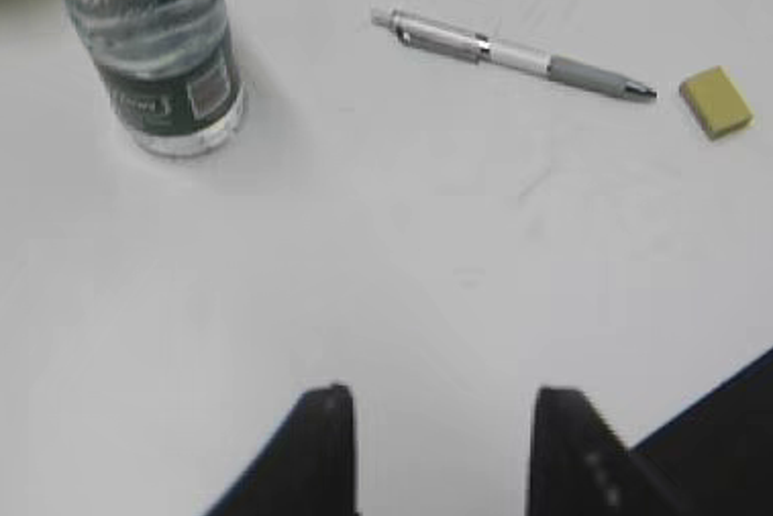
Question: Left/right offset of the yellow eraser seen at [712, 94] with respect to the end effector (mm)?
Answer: right 139 millimeters

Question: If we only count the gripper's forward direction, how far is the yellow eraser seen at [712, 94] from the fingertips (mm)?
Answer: 378 millimeters

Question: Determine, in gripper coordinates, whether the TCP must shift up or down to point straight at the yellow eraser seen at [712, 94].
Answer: down

